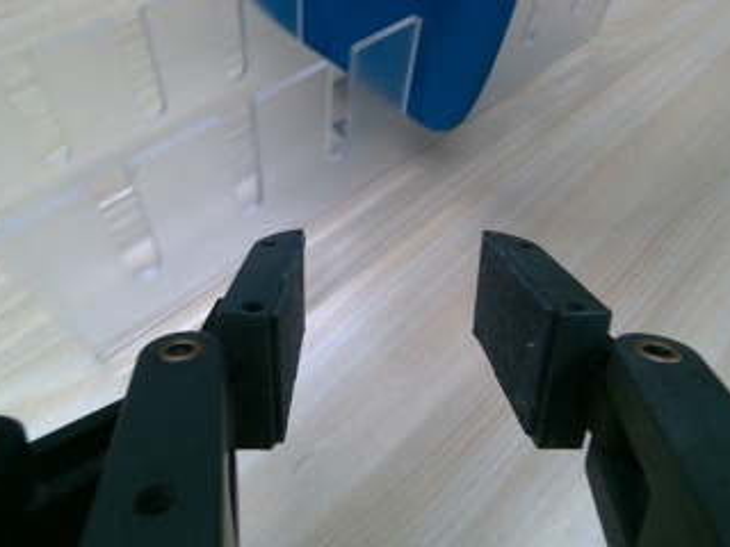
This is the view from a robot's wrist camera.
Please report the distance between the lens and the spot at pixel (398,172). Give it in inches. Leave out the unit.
8.5
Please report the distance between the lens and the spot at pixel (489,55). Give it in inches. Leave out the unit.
6.4
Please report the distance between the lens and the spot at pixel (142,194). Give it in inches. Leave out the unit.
5.1
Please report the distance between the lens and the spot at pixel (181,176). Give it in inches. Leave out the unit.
5.3
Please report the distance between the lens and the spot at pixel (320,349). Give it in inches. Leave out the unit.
6.6
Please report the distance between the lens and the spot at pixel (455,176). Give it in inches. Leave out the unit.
8.5
